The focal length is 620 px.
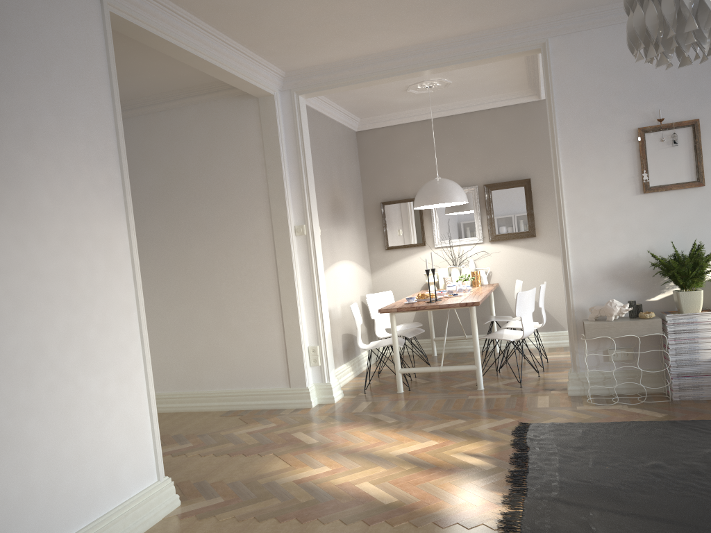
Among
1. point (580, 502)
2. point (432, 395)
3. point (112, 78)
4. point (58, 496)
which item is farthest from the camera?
point (432, 395)

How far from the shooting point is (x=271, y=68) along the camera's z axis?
4.86m

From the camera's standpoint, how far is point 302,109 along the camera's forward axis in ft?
17.1

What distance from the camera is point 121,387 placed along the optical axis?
3.00m

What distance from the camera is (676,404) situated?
4114 millimetres

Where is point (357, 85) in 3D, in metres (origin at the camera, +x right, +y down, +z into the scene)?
(0.02, -1.57, 5.04)

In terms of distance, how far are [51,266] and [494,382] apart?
379cm

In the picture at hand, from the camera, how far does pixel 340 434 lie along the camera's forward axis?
14.0 feet

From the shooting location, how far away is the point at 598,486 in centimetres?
292

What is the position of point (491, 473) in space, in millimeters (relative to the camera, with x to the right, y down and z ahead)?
(717, 1043, 3250)

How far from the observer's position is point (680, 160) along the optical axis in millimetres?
4343

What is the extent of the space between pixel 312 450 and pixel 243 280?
5.98 ft

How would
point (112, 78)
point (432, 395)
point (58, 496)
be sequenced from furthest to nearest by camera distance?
point (432, 395)
point (112, 78)
point (58, 496)

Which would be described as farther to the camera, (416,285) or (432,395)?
(416,285)

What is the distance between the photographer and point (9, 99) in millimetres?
2516

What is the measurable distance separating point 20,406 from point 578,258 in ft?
12.3

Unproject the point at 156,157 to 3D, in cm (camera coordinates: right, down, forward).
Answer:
(-176, -106, 546)

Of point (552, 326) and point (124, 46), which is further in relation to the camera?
point (552, 326)

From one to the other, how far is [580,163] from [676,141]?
2.12 ft

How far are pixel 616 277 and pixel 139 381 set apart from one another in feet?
11.0

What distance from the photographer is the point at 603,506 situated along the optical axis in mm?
2718

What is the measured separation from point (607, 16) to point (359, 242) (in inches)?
135

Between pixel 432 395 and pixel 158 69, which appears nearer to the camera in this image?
pixel 158 69
